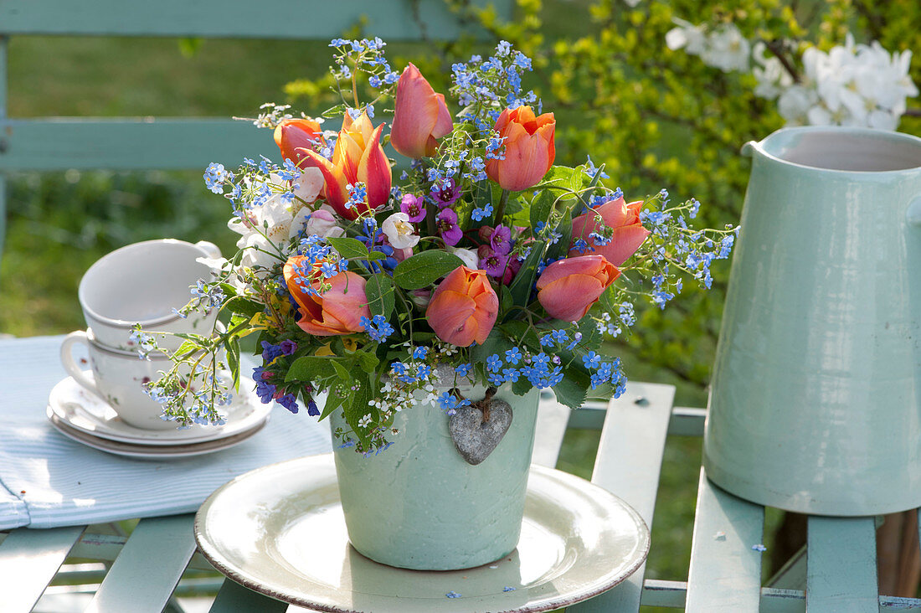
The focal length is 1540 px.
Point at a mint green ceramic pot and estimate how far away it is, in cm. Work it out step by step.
Location: (438, 490)
Endpoints: (346, 522), (530, 458)
Apparent size = √((530 - 346)² + (522 - 458)²) = 195 px
Actual size ≈ 12.1 cm
Depth = focal length × actual size / apparent size = 1540 × 12.1 / 195 = 95.6 cm
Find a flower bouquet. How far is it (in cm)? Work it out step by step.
Location: (427, 292)
Endpoints: (349, 532), (528, 62)
Apparent size = √((528 - 349)² + (532 - 62)²) = 503 px
Actual size ≈ 29.8 cm
Depth = focal length × actual size / apparent size = 1540 × 29.8 / 503 = 91.2 cm
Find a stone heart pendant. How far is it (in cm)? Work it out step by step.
Location: (480, 428)
Endpoints: (460, 453), (503, 400)
Apparent size = √((503 - 460)² + (453 - 400)²) = 68 px
Actual size ≈ 4.1 cm
Depth = focal length × actual size / apparent size = 1540 × 4.1 / 68 = 92.9 cm
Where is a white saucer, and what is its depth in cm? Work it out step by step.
Location: (152, 450)
Endpoints: (48, 420), (257, 431)
Apparent size = √((257 - 48)² + (431 - 420)²) = 209 px
Actual size ≈ 14.9 cm
Depth = focal length × actual size / apparent size = 1540 × 14.9 / 209 = 109.8 cm
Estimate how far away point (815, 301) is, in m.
1.027
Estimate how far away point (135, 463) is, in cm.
110.0
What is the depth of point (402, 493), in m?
0.951
